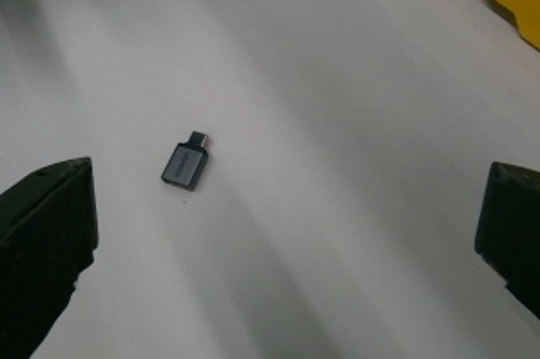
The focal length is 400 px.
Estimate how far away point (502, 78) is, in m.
0.187
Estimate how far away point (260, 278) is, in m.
0.153
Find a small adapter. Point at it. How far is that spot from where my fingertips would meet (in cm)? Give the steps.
Where the fingertips would meet: pixel (276, 164), depth ≈ 11.2 cm
Small adapter: pixel (189, 158), depth ≈ 17.3 cm
Ahead = object depth - fingertip depth = 17.3 - 11.2 = 6.1 cm
Right of the fingertips ≈ -3.3 cm
Down from the fingertips ≈ 0.1 cm
Straight-line distance = √(ahead² + right² + down²) = √(6.1² + (-3.3)² + 0.1²) = 6.9 cm
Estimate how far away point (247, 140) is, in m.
0.183
